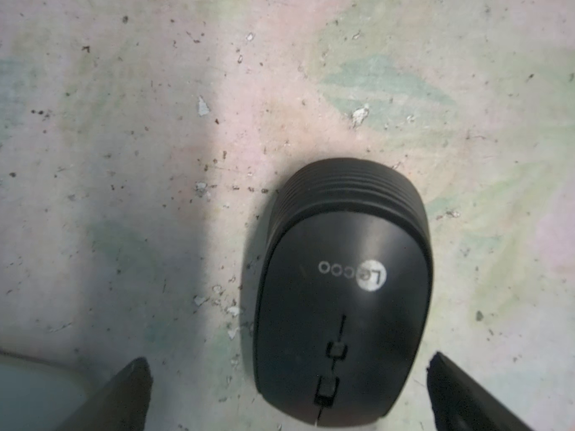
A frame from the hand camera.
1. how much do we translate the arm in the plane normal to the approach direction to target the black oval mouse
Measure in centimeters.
right by 1.6, up by 2.7
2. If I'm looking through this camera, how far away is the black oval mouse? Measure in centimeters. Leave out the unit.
8.3
